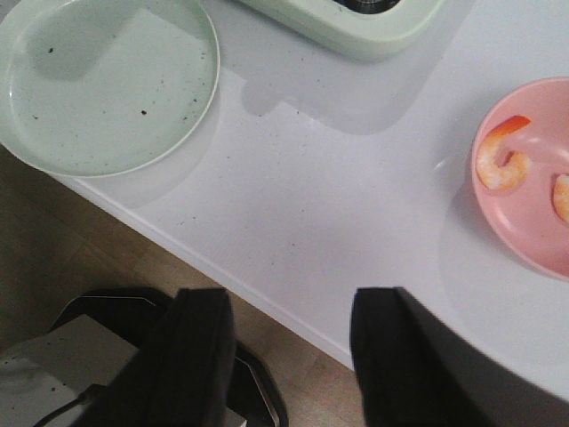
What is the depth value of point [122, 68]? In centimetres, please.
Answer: 35.9cm
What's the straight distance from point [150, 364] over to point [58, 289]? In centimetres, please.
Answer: 115.3cm
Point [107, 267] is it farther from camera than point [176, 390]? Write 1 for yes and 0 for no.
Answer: 1
